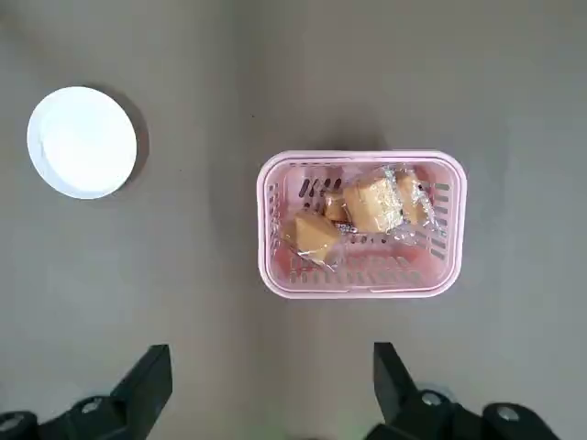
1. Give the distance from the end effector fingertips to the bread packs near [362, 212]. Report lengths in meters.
Roughly 0.39 m.
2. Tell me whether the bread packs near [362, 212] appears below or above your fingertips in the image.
Above.
